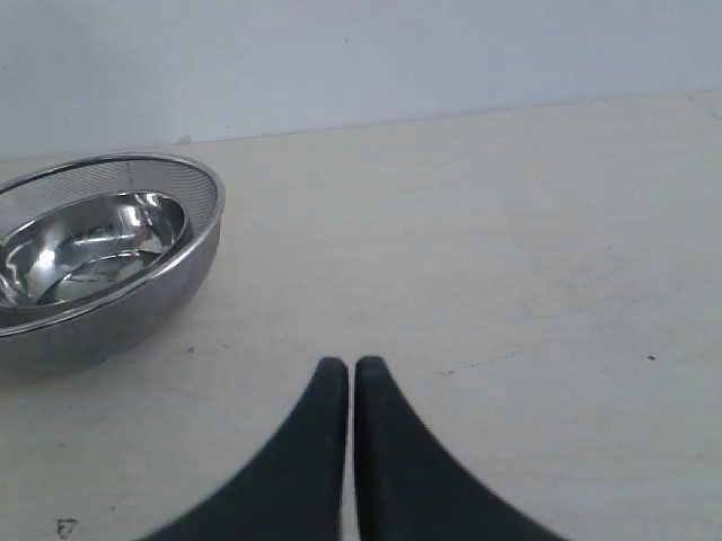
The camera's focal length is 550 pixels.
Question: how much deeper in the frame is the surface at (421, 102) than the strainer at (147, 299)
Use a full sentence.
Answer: The surface at (421, 102) is more remote from the camera than the strainer at (147, 299) by 31.4 centimeters.

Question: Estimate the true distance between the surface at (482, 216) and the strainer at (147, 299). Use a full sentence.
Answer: The segment joining the surface at (482, 216) and the strainer at (147, 299) has a length of 28.4 centimeters.

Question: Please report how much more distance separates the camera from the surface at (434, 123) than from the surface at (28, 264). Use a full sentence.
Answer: Relative to the camera, the surface at (434, 123) is deeper than the surface at (28, 264) by 24.3 centimeters.

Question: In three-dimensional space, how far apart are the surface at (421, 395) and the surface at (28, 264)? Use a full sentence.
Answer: Going straight from the surface at (421, 395) to the surface at (28, 264) covers 30.5 centimeters.

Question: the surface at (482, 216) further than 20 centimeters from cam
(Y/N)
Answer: Y.

